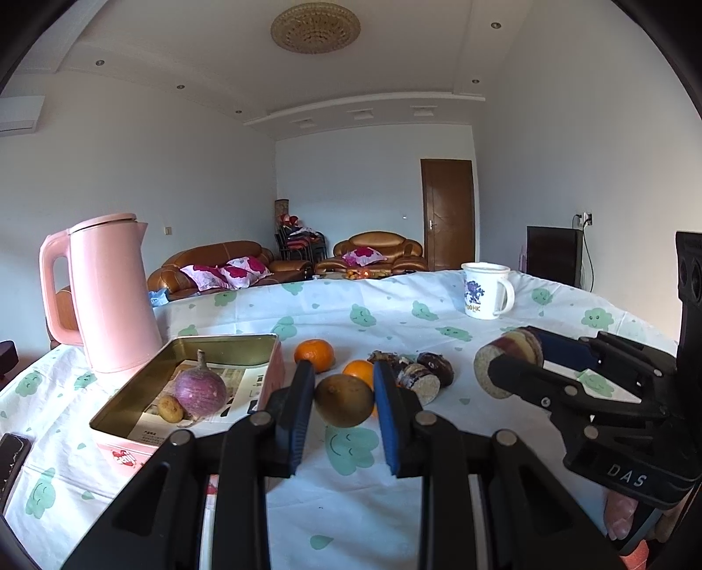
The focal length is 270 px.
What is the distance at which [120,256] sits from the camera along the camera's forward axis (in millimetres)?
267

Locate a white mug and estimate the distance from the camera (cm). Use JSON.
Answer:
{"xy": [485, 292], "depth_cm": 43.9}

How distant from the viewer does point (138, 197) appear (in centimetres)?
198.4

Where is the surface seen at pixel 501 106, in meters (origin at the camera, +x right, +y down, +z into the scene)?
(1.939, -2.371, 2.209)

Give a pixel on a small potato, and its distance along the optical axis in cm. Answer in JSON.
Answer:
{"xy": [171, 409], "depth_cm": 19.9}

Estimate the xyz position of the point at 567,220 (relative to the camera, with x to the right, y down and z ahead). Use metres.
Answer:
(1.838, -0.653, 1.560)

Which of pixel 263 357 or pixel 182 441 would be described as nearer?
pixel 182 441

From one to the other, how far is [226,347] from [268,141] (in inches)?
198.36

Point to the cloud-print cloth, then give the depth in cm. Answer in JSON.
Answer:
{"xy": [395, 307], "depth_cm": 51.2}

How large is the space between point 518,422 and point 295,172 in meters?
5.025

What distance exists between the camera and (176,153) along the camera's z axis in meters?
2.354

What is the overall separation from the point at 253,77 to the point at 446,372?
3.560 meters

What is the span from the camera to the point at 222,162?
3.154m

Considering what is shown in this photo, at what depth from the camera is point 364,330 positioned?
42.5 centimetres

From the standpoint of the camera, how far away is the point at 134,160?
181.1 centimetres

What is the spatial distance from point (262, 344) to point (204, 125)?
12.391 ft

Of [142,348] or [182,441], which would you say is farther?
[142,348]

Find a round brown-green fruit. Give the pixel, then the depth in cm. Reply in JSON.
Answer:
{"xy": [345, 406], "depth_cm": 10.8}

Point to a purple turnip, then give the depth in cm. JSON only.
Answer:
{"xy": [200, 390], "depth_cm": 20.9}

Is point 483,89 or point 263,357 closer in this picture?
point 263,357

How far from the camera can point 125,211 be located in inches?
73.02

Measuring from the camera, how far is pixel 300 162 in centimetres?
438.1

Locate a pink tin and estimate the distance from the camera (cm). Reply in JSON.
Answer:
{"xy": [132, 432], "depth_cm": 17.7}
